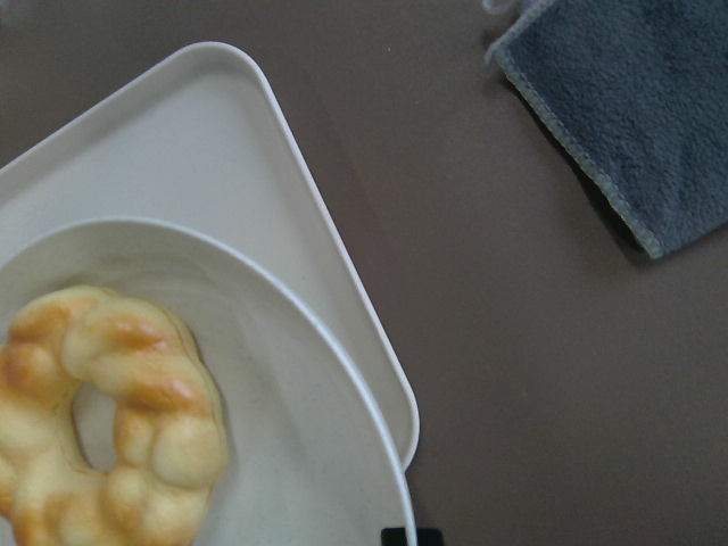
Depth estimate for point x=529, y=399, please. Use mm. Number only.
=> 228
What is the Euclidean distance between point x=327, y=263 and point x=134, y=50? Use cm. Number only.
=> 15.2
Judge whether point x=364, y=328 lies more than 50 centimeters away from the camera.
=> no
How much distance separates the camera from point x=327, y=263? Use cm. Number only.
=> 24.7
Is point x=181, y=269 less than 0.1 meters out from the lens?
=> no
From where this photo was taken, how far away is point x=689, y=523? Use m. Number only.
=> 0.214
